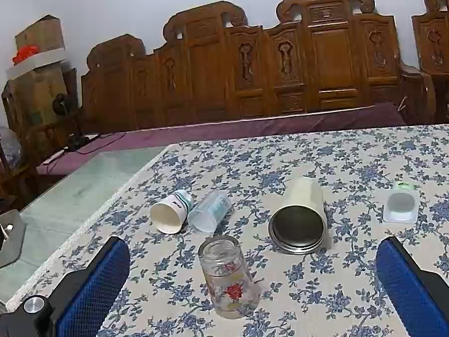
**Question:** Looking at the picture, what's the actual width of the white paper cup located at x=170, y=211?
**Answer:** It measures about 6.5 centimetres.

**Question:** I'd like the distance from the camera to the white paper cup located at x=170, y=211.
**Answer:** It's roughly 56.9 centimetres from the lens.

